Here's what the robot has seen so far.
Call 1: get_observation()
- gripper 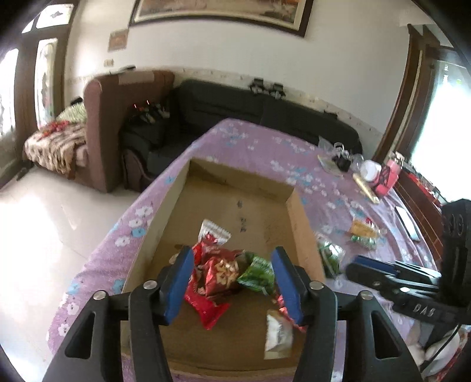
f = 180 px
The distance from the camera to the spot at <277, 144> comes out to 23.9 inches.
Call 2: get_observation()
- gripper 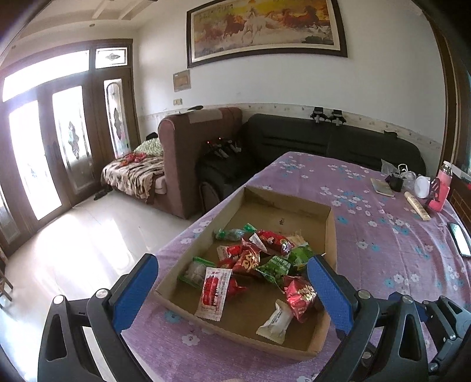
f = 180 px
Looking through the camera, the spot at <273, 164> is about 25.4 inches away.
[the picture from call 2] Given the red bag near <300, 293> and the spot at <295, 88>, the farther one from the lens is the spot at <295, 88>.
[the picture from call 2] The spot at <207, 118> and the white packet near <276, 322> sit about 59.9 inches from each other.
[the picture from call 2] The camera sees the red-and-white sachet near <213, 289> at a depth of 8.2 inches.
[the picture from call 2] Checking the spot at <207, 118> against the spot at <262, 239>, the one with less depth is the spot at <262, 239>.
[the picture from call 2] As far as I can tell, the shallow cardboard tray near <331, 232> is 11.4 inches from the camera.
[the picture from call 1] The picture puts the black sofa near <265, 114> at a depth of 54.9 inches.
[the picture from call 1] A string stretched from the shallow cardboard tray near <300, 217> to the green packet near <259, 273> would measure 5.7 inches.
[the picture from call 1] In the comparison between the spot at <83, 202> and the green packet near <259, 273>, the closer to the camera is the green packet near <259, 273>.
